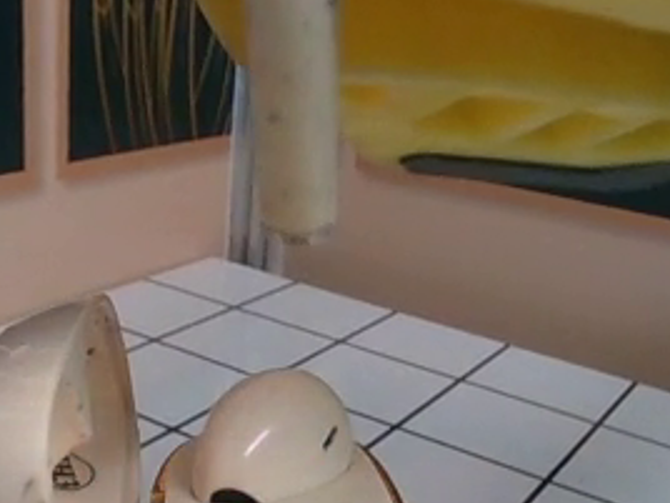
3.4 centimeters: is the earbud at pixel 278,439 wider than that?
no
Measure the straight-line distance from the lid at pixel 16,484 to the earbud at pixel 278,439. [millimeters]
25 millimeters
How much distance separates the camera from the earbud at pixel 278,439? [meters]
0.083 meters
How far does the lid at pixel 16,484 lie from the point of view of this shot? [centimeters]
6.5 centimeters
